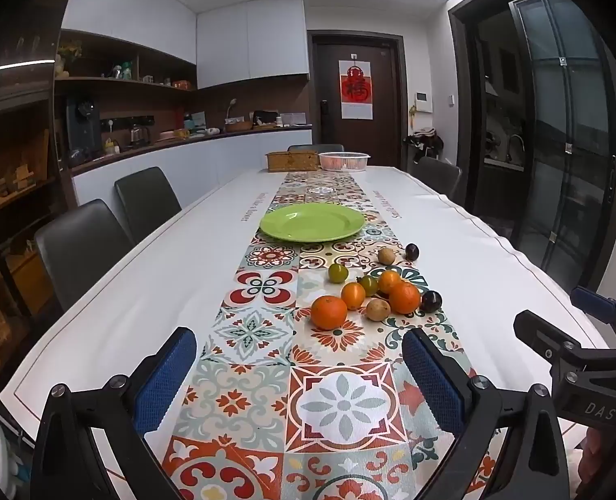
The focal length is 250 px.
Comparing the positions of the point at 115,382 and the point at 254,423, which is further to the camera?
the point at 254,423

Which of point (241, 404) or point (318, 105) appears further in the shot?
point (318, 105)

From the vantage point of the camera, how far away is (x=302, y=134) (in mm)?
2046

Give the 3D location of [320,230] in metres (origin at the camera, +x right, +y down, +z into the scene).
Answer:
(0.026, -0.041, 0.518)

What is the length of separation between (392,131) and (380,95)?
1.399ft

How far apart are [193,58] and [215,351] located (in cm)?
249.3

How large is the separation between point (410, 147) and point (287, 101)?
1306 mm

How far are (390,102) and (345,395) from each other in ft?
9.236

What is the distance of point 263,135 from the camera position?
203.4cm

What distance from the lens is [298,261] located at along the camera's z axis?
0.414 metres

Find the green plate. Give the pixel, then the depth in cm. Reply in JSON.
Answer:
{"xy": [312, 222], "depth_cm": 55.6}

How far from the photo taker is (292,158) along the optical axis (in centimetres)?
120.5

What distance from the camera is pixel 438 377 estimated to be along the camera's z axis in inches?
2.79

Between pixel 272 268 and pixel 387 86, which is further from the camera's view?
pixel 387 86

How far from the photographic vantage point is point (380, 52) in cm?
198.3

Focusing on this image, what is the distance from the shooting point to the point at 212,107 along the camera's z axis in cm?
211.5

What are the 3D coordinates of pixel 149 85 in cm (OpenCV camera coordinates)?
(-114.4, -122.8, 125.6)

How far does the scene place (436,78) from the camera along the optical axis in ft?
5.923
